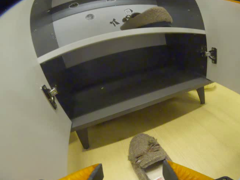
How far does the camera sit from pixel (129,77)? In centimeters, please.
45.8 cm.

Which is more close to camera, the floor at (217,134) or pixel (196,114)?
The floor at (217,134).

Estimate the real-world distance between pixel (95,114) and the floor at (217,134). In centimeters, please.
34.9 cm.

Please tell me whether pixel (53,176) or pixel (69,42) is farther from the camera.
Pixel (69,42).

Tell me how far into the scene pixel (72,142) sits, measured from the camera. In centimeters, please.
34.2 cm.

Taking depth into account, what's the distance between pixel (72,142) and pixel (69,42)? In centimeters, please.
42.9 cm.

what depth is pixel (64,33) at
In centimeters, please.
39.1 cm.

